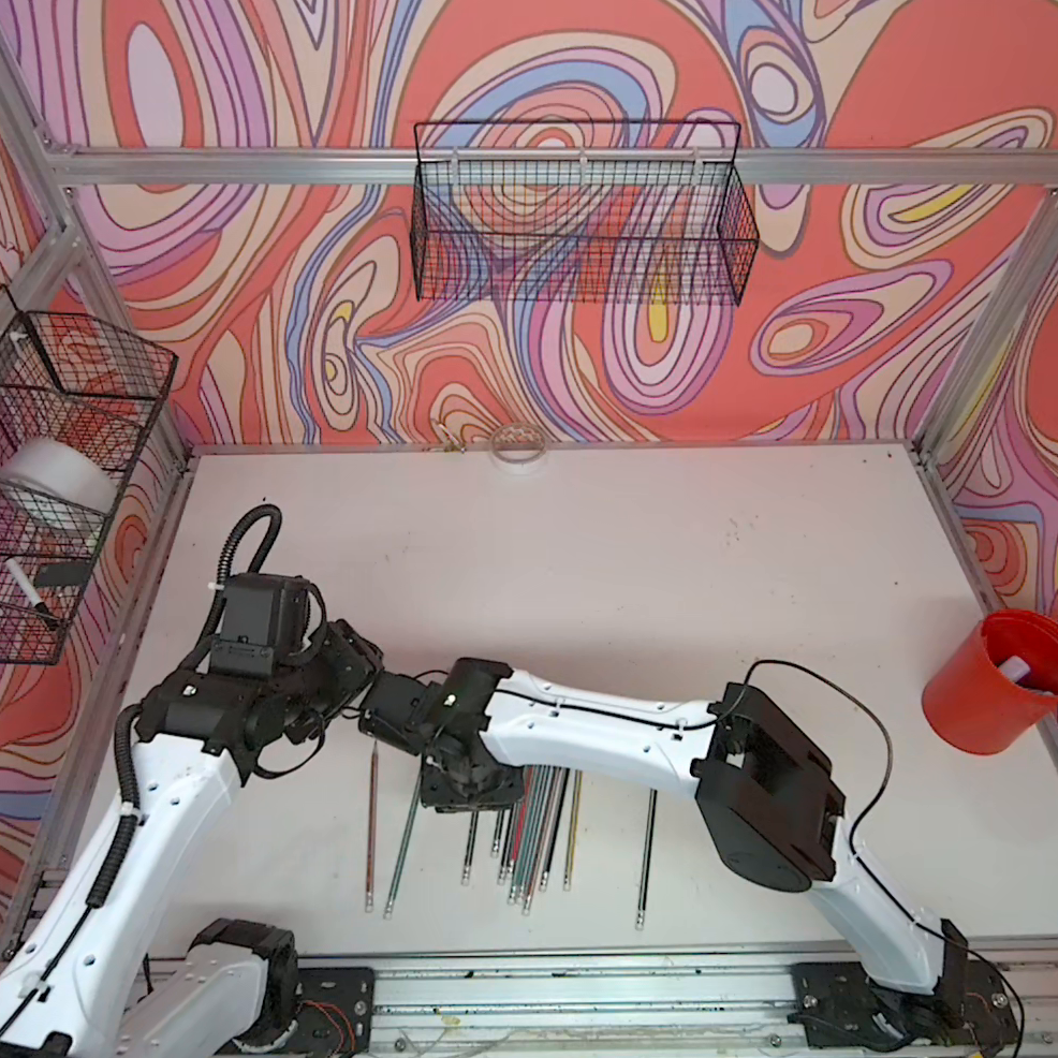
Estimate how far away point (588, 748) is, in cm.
56.7
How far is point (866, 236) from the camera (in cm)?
100.7
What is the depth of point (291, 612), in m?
0.623
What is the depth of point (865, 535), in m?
1.130
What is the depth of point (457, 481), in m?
1.232
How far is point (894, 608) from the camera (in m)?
1.068
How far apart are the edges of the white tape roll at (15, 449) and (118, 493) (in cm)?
10.6
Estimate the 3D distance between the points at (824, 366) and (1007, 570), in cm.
37.7
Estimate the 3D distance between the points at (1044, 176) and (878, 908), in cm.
83.4
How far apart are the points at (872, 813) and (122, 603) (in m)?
0.977
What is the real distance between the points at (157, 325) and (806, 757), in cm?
98.8
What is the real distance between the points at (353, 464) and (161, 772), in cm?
77.5
